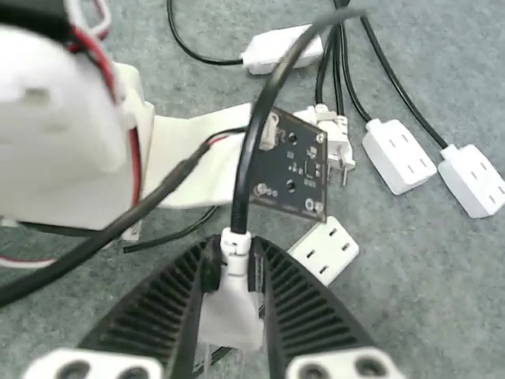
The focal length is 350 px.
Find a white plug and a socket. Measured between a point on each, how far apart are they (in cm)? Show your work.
White plug: at (230, 310), depth ≈ 12.4 cm
Socket: at (323, 249), depth ≈ 22.9 cm
Difference in the image plane ≈ 5.1 cm
Depth difference = 22.9 - 12.4 = 10.5 cm
Total distance = √(difference in the image plane² + depth difference²) = √(5.1² + 10.5²) = 11.7 cm
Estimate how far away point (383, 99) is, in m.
0.28
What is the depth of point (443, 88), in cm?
30.1
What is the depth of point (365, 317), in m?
0.24
